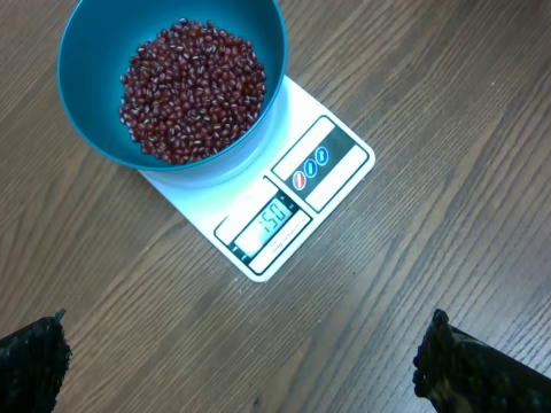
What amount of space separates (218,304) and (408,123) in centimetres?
23.5

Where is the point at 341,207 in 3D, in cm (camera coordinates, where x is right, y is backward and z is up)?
(5.8, -33.5, -0.1)

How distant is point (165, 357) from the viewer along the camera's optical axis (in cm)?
32.5

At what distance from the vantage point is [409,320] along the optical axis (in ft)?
1.043

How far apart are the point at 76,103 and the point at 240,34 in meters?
0.148

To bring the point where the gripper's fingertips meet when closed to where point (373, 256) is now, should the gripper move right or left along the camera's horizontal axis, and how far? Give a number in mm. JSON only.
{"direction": "right", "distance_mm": 91}

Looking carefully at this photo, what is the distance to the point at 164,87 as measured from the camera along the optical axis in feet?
0.995

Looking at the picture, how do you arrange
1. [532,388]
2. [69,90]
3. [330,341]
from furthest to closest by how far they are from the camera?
[330,341] > [69,90] > [532,388]

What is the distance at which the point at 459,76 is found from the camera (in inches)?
13.64

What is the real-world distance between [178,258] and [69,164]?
0.149 meters

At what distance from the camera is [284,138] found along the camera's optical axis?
1.069 ft

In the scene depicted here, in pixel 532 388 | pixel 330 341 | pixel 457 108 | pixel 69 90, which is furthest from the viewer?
pixel 457 108

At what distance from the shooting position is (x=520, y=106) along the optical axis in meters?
0.339

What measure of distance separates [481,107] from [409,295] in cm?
17.8

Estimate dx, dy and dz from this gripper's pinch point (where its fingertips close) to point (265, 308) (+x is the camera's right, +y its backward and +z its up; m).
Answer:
(-0.001, -0.232, -0.055)

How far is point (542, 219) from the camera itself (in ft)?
1.062

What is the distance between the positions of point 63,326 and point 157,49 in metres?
0.266

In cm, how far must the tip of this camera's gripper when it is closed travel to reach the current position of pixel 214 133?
22.7

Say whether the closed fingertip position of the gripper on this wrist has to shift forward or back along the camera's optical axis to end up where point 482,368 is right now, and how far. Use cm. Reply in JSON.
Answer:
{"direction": "back", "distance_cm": 1.9}

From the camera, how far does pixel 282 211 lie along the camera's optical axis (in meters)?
0.321

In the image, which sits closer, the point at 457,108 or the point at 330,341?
the point at 330,341

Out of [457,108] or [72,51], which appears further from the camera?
[457,108]

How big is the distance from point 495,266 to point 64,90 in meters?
0.365

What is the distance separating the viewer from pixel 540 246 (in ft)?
1.052

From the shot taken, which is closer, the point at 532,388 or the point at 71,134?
the point at 532,388

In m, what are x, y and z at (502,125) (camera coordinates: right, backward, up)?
(0.197, -0.337, 0.071)

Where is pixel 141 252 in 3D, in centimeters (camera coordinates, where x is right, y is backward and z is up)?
(-12.5, -34.0, -4.3)
